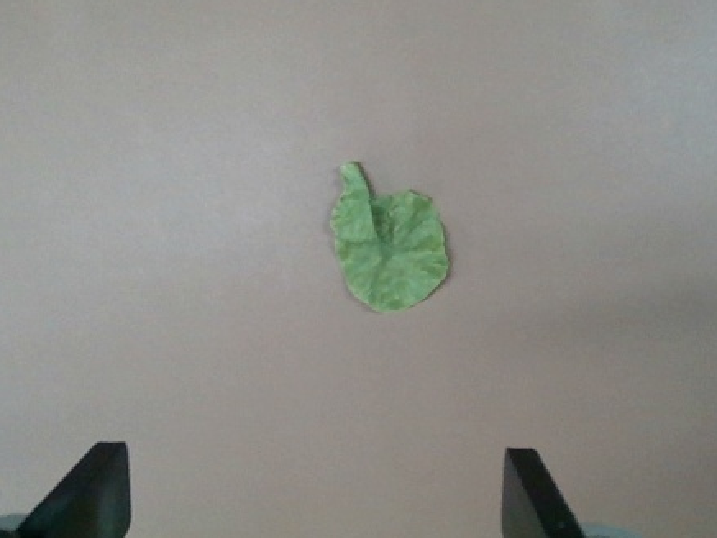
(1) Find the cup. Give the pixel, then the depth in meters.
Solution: I'd need a view that shows the cup, and this one doesn't.
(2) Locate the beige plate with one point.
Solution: I can't spot any beige plate.
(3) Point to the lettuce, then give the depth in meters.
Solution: [389, 246], 0.613 metres
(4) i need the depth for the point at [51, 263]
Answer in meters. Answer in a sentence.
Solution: Seen from the camera, the point at [51, 263] lies at a depth of 0.650 metres.
